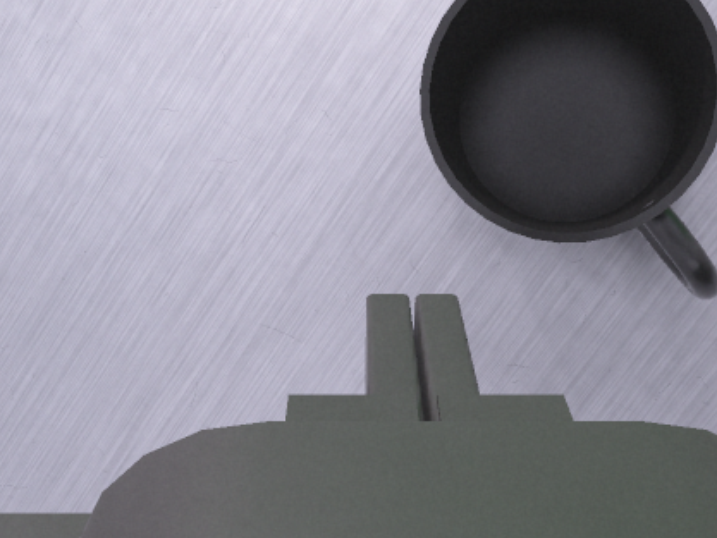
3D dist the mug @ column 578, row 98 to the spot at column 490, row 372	12 centimetres
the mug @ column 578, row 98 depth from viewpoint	34 centimetres
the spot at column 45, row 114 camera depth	39 centimetres
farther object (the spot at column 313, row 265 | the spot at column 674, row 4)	the spot at column 313, row 265
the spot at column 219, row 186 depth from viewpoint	38 centimetres
